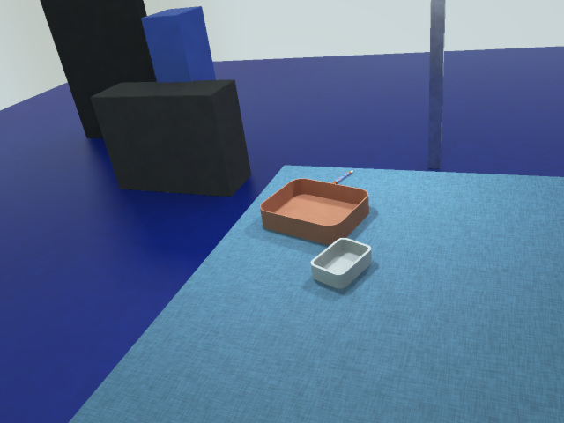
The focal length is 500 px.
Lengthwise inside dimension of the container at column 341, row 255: 10.2 centimetres
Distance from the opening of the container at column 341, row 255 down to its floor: 2.7 centimetres
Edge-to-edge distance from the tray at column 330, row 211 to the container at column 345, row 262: 3.1 centimetres
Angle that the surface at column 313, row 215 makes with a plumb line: 90°
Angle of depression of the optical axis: 29°
